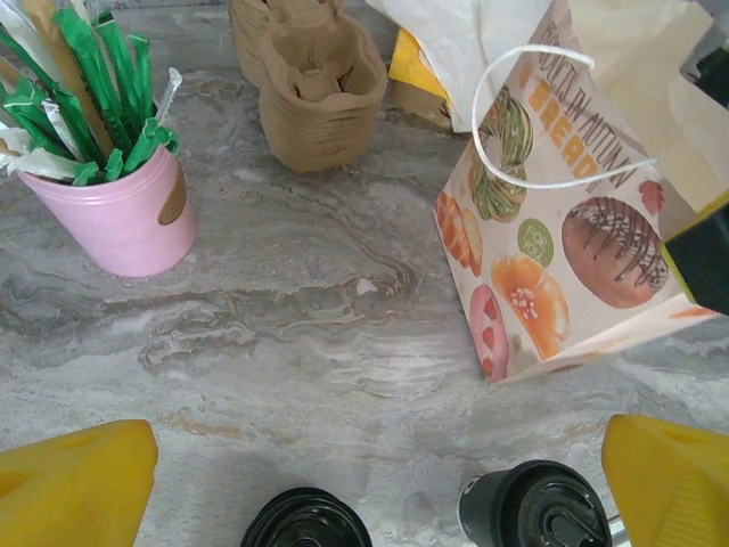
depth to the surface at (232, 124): 20.3 inches
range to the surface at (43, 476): 2.7 inches
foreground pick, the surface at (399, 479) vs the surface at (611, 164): the surface at (611, 164)
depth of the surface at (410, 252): 19.8 inches
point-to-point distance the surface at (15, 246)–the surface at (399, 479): 16.6 inches
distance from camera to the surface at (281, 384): 16.6 inches
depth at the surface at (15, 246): 16.4 inches
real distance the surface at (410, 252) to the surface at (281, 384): 7.8 inches
